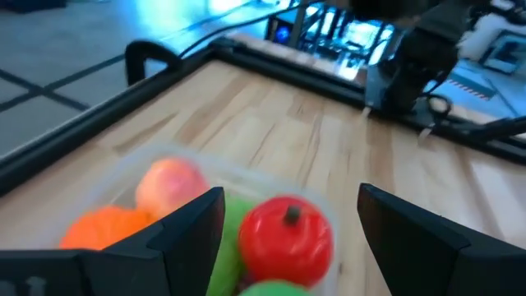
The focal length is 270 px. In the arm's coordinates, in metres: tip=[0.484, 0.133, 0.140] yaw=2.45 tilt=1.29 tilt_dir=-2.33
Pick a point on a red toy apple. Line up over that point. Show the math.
Red toy apple: at (286, 238)
Going straight down, the gripper lands at: (263, 266)
Offset right in the picture ≈ 0.010 m
Offset up in the picture ≈ 0.010 m
Picture right, in the arm's axes = (cos(yaw), sin(yaw)) = (cos(2.45), sin(2.45)) = (-0.770, 0.638)
Picture up, in the arm's axes = (-sin(yaw), cos(yaw)) = (-0.638, -0.770)
Move = offset right × picture right + offset up × picture up = 0.010 × (-0.770, 0.638) + 0.010 × (-0.638, -0.770) = (-0.014, -0.001) m
New position = tip + move = (0.484, 0.133) + (-0.014, -0.001) = (0.470, 0.132) m
Distance to move = √((-0.014)² + (-0.001)²) = 0.014 m
Already lined up (within 0.02 m)? 0.014 < 0.02, so yes
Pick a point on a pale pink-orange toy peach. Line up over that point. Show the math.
Pale pink-orange toy peach: at (168, 185)
Going straight down, the gripper lands at: (263, 266)
Offset right in the picture ≈ -0.065 m
Offset up in the picture ≈ 0.054 m
Picture right, in the arm's axes = (cos(yaw), sin(yaw)) = (cos(2.45), sin(2.45)) = (-0.770, 0.638)
Picture up, in the arm's axes = (-sin(yaw), cos(yaw)) = (-0.638, -0.770)
Move = offset right × picture right + offset up × picture up = -0.065 × (-0.770, 0.638) + 0.054 × (-0.638, -0.770) = (0.016, -0.083) m
New position = tip + move = (0.484, 0.133) + (0.016, -0.083) = (0.500, 0.050) m
Distance to move = √(0.016² + (-0.083)²) = 0.085 m
Already lined up (within 0.02 m)? 0.085 ≥ 0.02, so no
